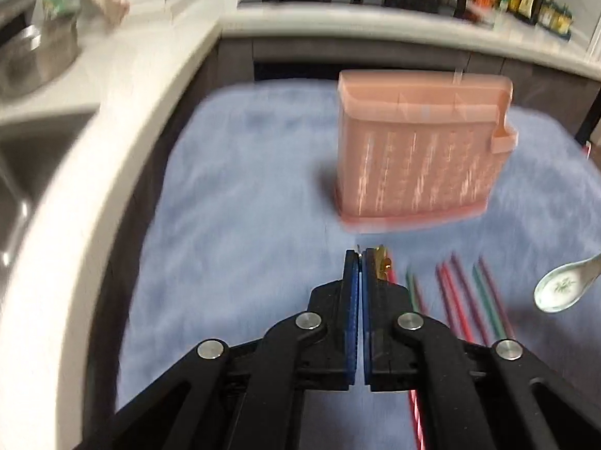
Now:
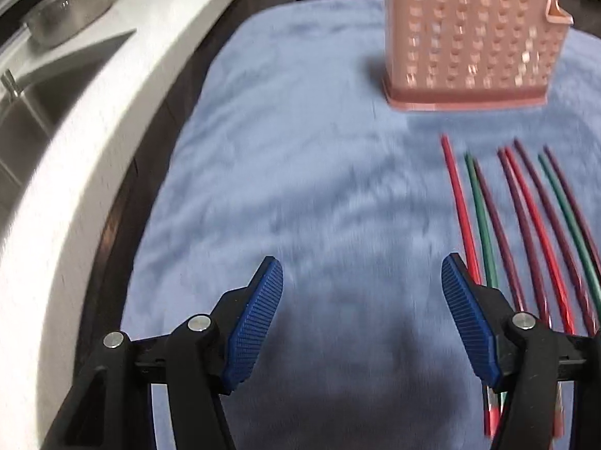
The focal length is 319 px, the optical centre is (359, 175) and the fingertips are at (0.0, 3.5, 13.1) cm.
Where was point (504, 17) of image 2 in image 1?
[450, 147]
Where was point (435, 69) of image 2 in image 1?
[383, 194]
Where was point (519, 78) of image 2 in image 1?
[461, 194]
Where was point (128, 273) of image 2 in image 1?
[115, 371]
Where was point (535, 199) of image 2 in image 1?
[466, 310]
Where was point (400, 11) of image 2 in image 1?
[354, 145]
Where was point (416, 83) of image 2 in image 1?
[366, 204]
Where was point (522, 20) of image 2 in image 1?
[468, 146]
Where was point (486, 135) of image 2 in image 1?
[427, 252]
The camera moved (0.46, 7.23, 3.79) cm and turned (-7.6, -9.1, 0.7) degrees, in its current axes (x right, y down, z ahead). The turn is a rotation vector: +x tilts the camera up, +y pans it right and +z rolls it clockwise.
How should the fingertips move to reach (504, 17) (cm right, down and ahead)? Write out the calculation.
Match in image 1: (450, 147)
Lens distortion: too large to triangulate
Estimated depth ~ 22.6 cm
Right of the camera ~ 12.3 cm
Down from the camera ~ -13.4 cm
Offset = (right, down, depth) - fingertips = (12.3, -13.4, 22.6) - (0.0, 3.5, 13.1) = (12.3, -16.9, 9.5) cm
Between the fingers? no
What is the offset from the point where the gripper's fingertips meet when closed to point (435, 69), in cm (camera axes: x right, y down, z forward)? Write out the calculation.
Match in image 1: (383, 194)
Lens distortion: too large to triangulate
Estimated depth ~ 27.0 cm
Right of the camera ~ 6.8 cm
Down from the camera ~ -9.5 cm
Offset = (right, down, depth) - fingertips = (6.8, -9.5, 27.0) - (0.0, 3.5, 13.1) = (6.8, -13.0, 13.9) cm
Between the fingers? no
